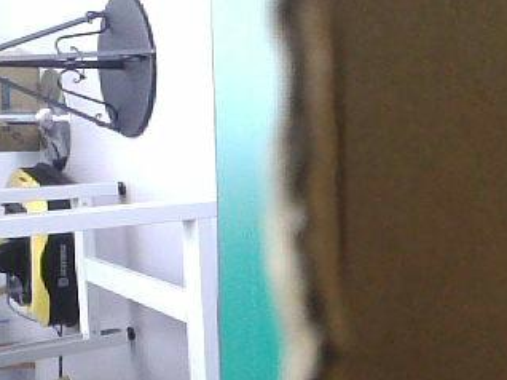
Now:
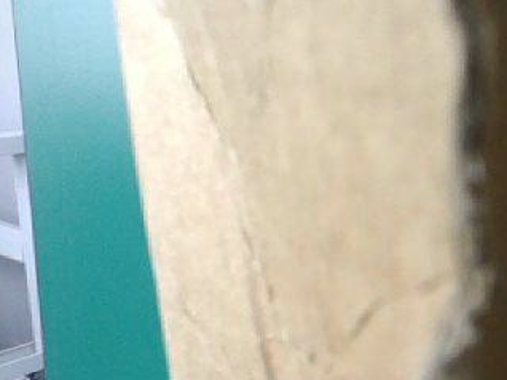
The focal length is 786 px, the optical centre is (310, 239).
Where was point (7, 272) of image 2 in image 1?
[170, 331]
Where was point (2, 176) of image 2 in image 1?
[172, 241]
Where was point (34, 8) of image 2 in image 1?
[239, 66]
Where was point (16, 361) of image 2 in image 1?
out of view
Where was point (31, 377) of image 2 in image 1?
out of view
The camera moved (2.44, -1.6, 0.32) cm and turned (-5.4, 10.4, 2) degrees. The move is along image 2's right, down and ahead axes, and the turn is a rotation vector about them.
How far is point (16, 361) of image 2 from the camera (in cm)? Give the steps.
Same point in image 1: out of view, so can't triangulate
Depth ≈ 201.7 cm
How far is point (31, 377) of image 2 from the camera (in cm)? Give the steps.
Same point in image 1: out of view, so can't triangulate
Depth ≈ 209.1 cm
